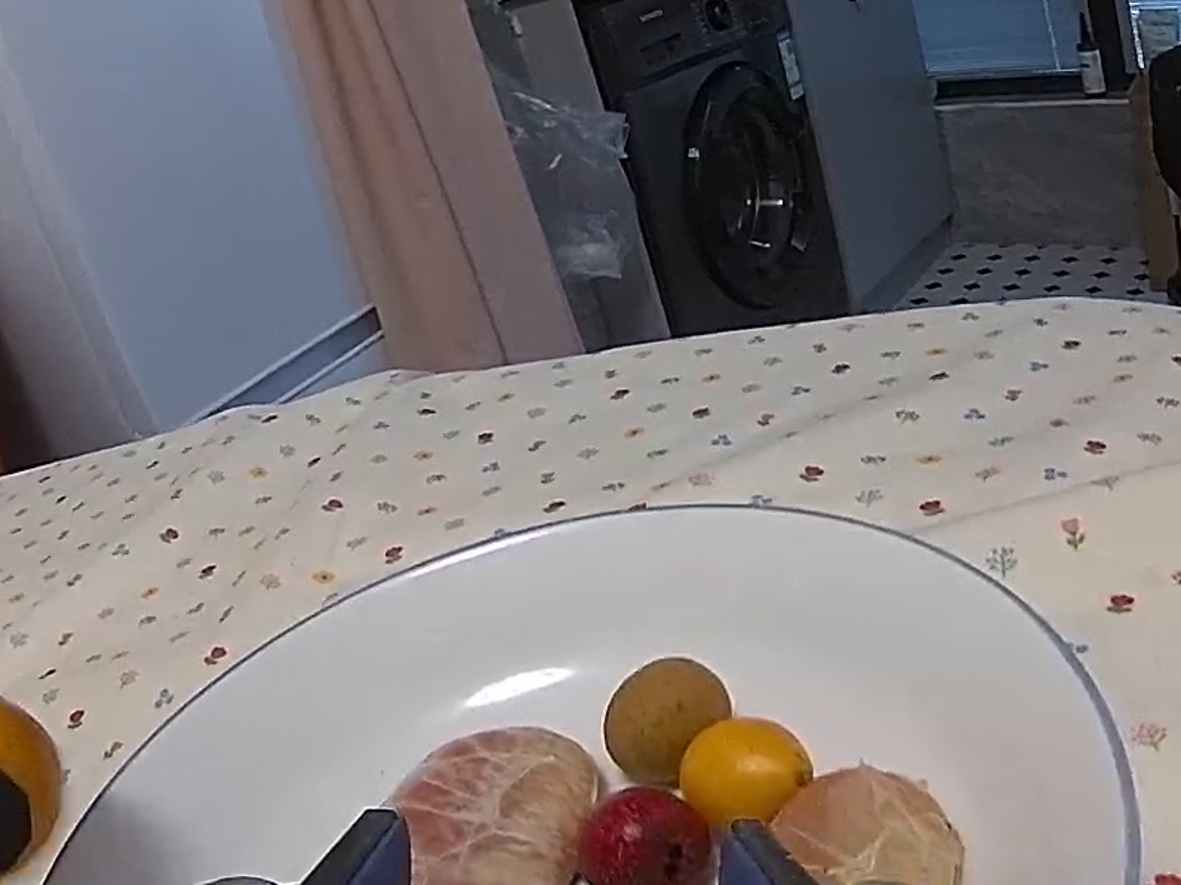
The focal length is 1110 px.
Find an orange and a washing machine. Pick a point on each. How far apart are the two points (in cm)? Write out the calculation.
Orange: at (737, 770), depth ≈ 20.0 cm
Washing machine: at (695, 60), depth ≈ 164.6 cm
Gap across the image ≈ 89.2 cm
Depth gap = 164.6 − 20.0 = 144.6 cm
Straight-line distance = √(gap across the image² + depth gap²) = √(89.2² + 144.6²) = 169.9 cm
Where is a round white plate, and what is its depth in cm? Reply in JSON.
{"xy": [894, 655], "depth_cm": 21.4}
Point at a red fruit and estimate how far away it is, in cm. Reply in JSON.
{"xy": [646, 850], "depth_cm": 19.5}
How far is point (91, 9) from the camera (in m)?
0.92
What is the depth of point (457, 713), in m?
0.26
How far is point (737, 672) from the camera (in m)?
0.24
